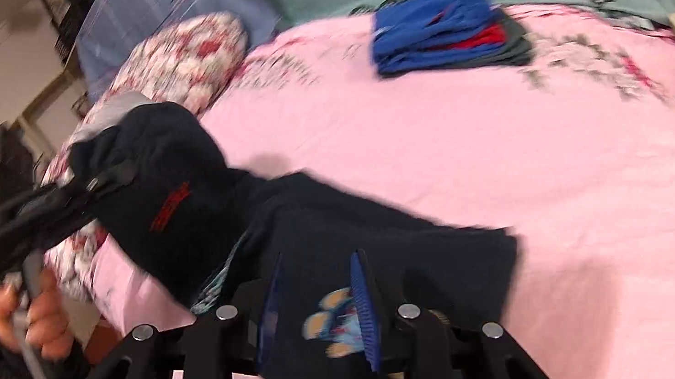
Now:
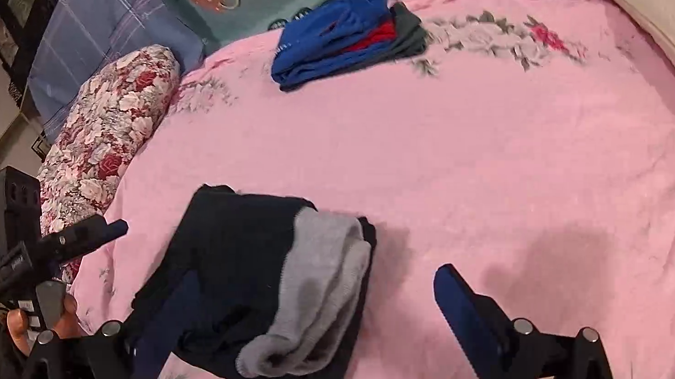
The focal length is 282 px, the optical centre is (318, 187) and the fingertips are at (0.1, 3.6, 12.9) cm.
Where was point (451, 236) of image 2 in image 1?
[585, 264]
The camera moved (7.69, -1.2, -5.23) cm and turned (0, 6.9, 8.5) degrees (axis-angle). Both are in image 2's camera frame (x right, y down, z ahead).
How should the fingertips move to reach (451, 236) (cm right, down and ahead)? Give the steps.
Match in image 1: (585, 264)
Lens distortion: too large to triangulate
Depth by eye ≈ 20.8 cm
Right of the camera ≈ 10.8 cm
Down from the camera ≈ 4.0 cm
Offset = (right, down, depth) - fingertips = (10.8, 4.0, 20.8) - (0.1, 3.6, 12.9) = (10.7, 0.4, 7.9) cm
Between the fingers? no
